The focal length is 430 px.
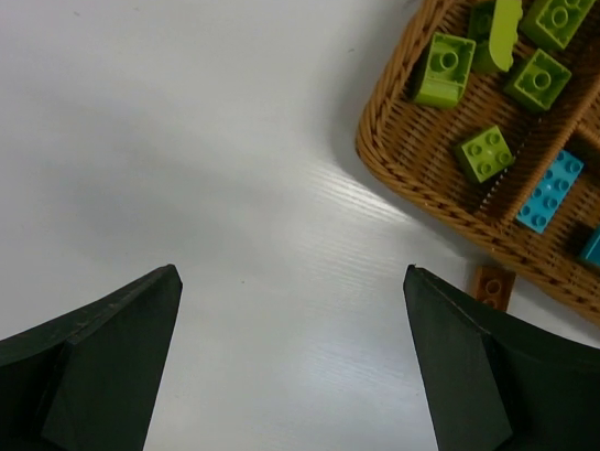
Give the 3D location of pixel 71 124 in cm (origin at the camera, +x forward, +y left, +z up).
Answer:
(31.8, 16.8, 7.4)

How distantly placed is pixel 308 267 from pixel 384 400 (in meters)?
0.134

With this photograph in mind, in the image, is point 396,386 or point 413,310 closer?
point 413,310

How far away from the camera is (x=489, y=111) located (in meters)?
0.331

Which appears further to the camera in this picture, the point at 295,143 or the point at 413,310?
the point at 295,143

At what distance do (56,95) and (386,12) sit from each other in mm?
251

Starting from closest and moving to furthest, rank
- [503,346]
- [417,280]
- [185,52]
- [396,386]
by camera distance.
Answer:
[503,346]
[417,280]
[185,52]
[396,386]

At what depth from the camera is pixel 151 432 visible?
1.166ft

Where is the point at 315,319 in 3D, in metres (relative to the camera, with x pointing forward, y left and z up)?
(0.351, -0.013, -0.076)

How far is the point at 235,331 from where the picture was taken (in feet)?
1.143

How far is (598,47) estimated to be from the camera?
11.91 inches

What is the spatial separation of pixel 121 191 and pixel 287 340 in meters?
0.174

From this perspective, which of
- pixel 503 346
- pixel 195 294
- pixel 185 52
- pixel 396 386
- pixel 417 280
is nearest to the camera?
pixel 503 346

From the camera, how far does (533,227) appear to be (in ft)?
1.070

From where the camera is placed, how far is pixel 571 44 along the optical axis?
325mm

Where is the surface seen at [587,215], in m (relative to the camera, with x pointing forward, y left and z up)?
(0.351, -0.240, 0.008)

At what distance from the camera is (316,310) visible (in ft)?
1.150

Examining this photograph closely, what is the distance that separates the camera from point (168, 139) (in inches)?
12.75

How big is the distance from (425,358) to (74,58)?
0.316m

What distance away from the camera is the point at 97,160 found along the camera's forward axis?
323 millimetres

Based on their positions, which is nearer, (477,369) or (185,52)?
(477,369)

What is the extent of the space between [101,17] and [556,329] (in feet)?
1.445

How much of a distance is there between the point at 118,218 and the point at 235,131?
111 millimetres
